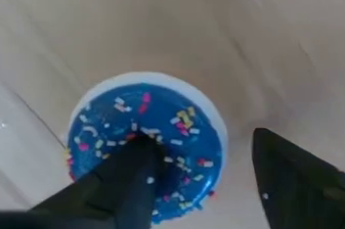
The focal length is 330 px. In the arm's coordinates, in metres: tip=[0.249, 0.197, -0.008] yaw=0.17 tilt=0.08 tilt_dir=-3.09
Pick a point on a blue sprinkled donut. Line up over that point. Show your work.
Blue sprinkled donut: at (166, 118)
Spot straight below the gripper: (212, 147)
Error right in the image ≈ -0.012 m
Error up in the image ≈ 0.019 m
Image right, in the arm's axes = (cos(yaw), sin(yaw)) = (cos(0.17), sin(0.17)) = (0.986, 0.169)
Image up, in the arm's axes = (-sin(yaw), cos(yaw)) = (-0.169, 0.986)
Move = error right * image right + error up * image up = -0.012 * (0.986, 0.169) + 0.019 * (-0.169, 0.986) = (-0.015, 0.017) m
New position = tip + move = (0.249, 0.197) + (-0.015, 0.017) = (0.234, 0.214) m
Length of the move = sqrt((-0.015)^2 + 0.017^2) = 0.023 m
Lined up before the move (within 0.02 m)? 0.023 >= 0.02, so no
